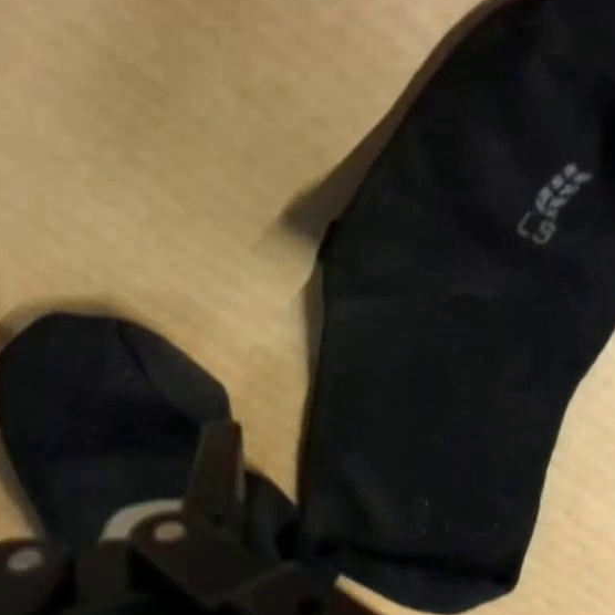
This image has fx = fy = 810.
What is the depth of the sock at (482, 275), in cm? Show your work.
Actual size ≈ 8.5 cm
Opposite edges: (347, 208), (607, 338)
Apparent size = √((607 − 347)² + (338 − 208)²) = 291 px
Distance = focal length × actual size / apparent size = 810 × 8.5 / 291 = 23.7 cm
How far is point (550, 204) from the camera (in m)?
0.216
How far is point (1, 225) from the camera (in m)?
0.230
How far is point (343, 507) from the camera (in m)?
0.265
